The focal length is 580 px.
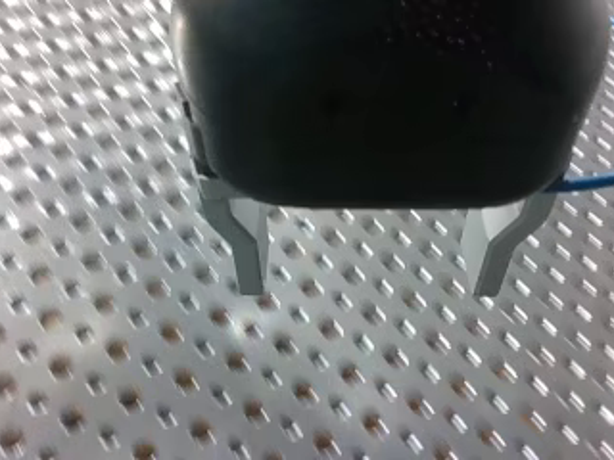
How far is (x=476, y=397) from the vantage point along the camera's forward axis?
0.231 meters

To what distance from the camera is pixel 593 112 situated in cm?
33.9

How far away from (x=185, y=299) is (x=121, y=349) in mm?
31

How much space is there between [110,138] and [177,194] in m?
0.047

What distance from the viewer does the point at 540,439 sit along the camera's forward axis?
0.224m

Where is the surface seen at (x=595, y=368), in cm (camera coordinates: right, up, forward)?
(12.4, -6.0, 24.5)

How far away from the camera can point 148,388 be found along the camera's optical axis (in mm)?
219

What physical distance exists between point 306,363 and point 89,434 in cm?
8.2

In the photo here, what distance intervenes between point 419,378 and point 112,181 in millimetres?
162

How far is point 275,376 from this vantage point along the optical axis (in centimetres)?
22.7

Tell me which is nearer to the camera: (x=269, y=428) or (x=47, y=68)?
(x=269, y=428)

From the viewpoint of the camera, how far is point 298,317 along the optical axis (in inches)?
9.54

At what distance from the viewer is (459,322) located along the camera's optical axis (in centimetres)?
25.0

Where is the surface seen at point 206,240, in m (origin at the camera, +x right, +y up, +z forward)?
(-0.044, -0.005, 0.258)

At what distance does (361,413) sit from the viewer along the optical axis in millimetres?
222

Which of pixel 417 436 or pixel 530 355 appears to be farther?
pixel 530 355

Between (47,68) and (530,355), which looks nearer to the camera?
(530,355)

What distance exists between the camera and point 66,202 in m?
0.261

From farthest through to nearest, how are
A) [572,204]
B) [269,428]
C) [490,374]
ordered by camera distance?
[572,204]
[490,374]
[269,428]

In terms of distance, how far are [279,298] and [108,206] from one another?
0.285 feet

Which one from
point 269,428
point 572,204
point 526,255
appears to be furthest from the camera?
point 572,204

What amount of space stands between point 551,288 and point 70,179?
0.225 meters

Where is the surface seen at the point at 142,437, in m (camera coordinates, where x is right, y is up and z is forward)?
(-0.059, -0.074, 0.209)
